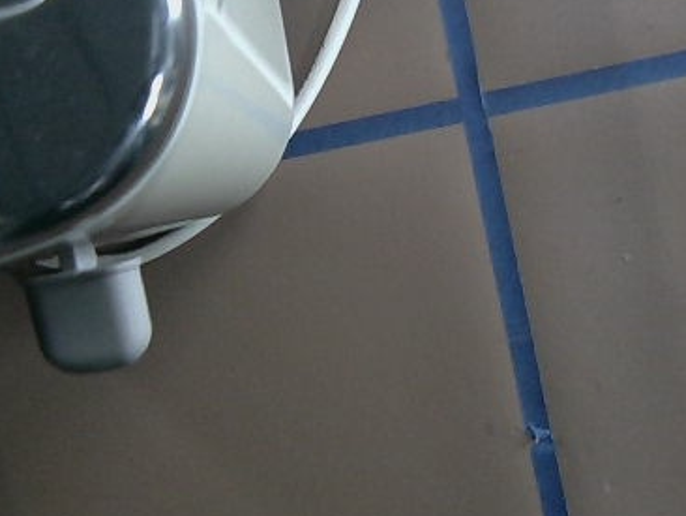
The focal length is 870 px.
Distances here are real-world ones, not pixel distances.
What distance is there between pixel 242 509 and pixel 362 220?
0.418 feet

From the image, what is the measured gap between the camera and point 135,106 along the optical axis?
0.164 m

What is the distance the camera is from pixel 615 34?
0.333 metres

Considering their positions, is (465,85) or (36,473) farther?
(36,473)

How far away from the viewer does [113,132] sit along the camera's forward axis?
16.5 centimetres

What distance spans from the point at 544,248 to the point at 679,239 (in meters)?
0.054

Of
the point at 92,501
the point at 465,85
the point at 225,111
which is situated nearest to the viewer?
the point at 225,111

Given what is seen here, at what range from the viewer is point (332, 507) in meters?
0.356

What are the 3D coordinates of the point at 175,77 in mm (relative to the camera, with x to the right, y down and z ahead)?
(-31, -34, 167)

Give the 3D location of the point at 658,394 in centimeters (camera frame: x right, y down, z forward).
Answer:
(12.7, 5.5, 34.3)

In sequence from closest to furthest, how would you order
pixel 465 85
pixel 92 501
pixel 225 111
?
pixel 225 111
pixel 465 85
pixel 92 501

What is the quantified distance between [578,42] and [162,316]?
19.7 centimetres

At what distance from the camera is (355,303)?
1.143 ft

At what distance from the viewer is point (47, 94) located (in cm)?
16.4

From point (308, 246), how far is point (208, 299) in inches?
1.77

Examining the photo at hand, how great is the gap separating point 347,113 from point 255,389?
0.381 feet

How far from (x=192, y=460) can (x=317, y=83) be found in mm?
159

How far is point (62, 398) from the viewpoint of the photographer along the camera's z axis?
36.0 cm

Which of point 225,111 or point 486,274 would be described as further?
point 486,274

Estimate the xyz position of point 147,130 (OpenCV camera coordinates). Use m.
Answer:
(-0.037, -0.024, 0.167)

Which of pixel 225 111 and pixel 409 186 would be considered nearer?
pixel 225 111

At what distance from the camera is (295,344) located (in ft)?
1.153

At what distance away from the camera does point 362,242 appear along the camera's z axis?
1.137 ft
